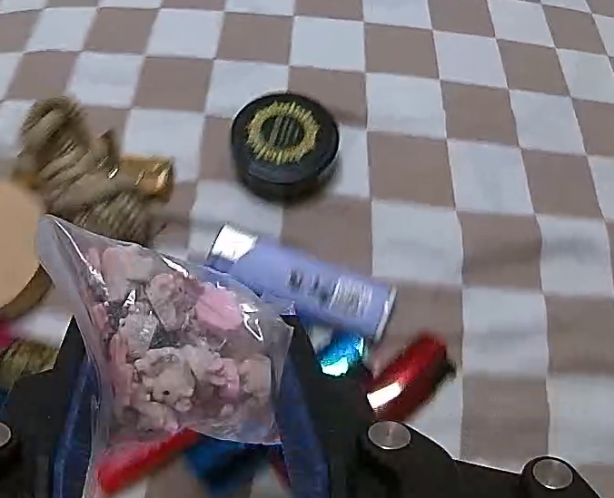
Input: Looking at this photo, what's the depth of point (307, 253)?
(A) 2 inches (B) 9 inches (C) 5 inches
Output: B
Input: Looking at this photo, what's the depth of point (452, 340)?
(A) 9 inches (B) 42 inches (C) 19 inches
Output: A
Input: Looking at this photo, what's the depth of point (568, 329)?
(A) 5 inches (B) 15 inches (C) 3 inches (D) 9 inches
Output: D
